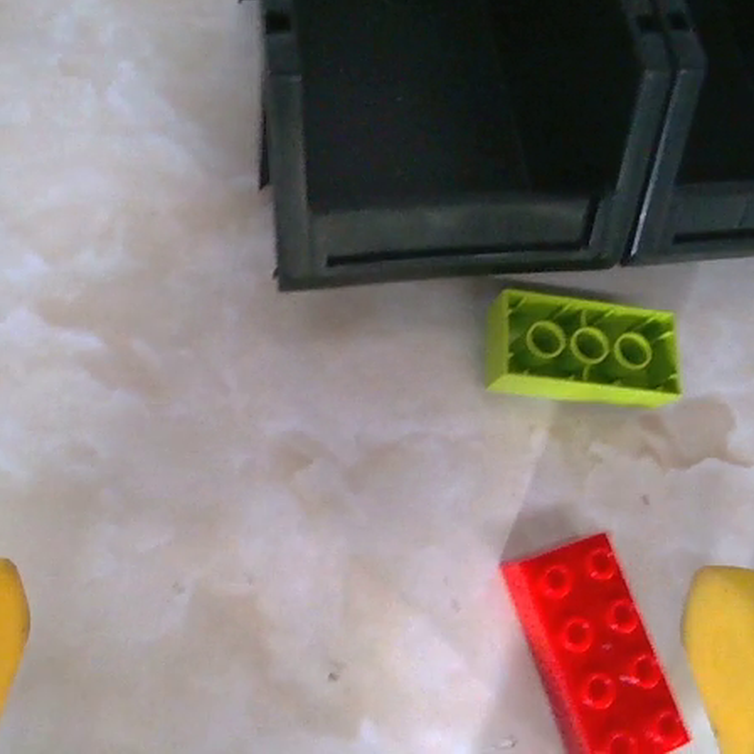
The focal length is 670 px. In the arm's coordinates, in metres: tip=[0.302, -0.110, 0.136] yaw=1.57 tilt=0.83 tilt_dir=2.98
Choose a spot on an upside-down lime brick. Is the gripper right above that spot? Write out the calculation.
Upside-down lime brick: pixel (583, 345)
Going straight down, the gripper lands at: (283, 599)
Offset right in the picture ≈ 0.100 m
Offset up in the picture ≈ 0.085 m
Picture right, in the arm's axes = (cos(yaw), sin(yaw)) = (cos(1.57), sin(1.57)) = (0.001, 1.000)
Picture up, in the arm's axes = (-sin(yaw), cos(yaw)) = (-1.000, 0.001)
Move = offset right * picture right + offset up * picture up = 0.100 * (0.001, 1.000) + 0.085 * (-1.000, 0.001) = (-0.085, 0.100) m
Goal = tip + move = (0.302, -0.110) + (-0.085, 0.100) = (0.217, -0.010) m
Distance to move = sqrt((-0.085)^2 + 0.100^2) = 0.131 m
Lined up (within 0.02 m)? 0.131 >= 0.02, so no
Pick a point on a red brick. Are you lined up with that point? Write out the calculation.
Red brick: pixel (596, 640)
Going straight down, the gripper lands at: (283, 599)
Offset right in the picture ≈ 0.091 m
Offset up in the picture ≈ -0.011 m
Picture right, in the arm's axes = (cos(yaw), sin(yaw)) = (cos(1.57), sin(1.57)) = (0.001, 1.000)
Picture up, in the arm's axes = (-sin(yaw), cos(yaw)) = (-1.000, 0.001)
Move = offset right * picture right + offset up * picture up = 0.091 * (0.001, 1.000) + (-0.011) * (-1.000, 0.001) = (0.011, 0.091) m
Goal = tip + move = (0.302, -0.110) + (0.011, 0.091) = (0.313, -0.019) m
Distance to move = sqrt(0.011^2 + 0.091^2) = 0.092 m
Lined up (within 0.02 m)? 0.092 >= 0.02, so no
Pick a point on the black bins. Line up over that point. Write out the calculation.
Black bins: pixel (453, 115)
Going straight down, the gripper lands at: (283, 599)
Offset right in the picture ≈ 0.061 m
Offset up in the picture ≈ 0.188 m
Picture right, in the arm's axes = (cos(yaw), sin(yaw)) = (cos(1.57), sin(1.57)) = (0.001, 1.000)
Picture up, in the arm's axes = (-sin(yaw), cos(yaw)) = (-1.000, 0.001)
Move = offset right * picture right + offset up * picture up = 0.061 * (0.001, 1.000) + 0.188 * (-1.000, 0.001) = (-0.188, 0.061) m
Goal = tip + move = (0.302, -0.110) + (-0.188, 0.061) = (0.114, -0.049) m
Distance to move = sqrt((-0.188)^2 + 0.061^2) = 0.198 m
Lined up before the move (within 0.02 m)? 0.198 >= 0.02, so no
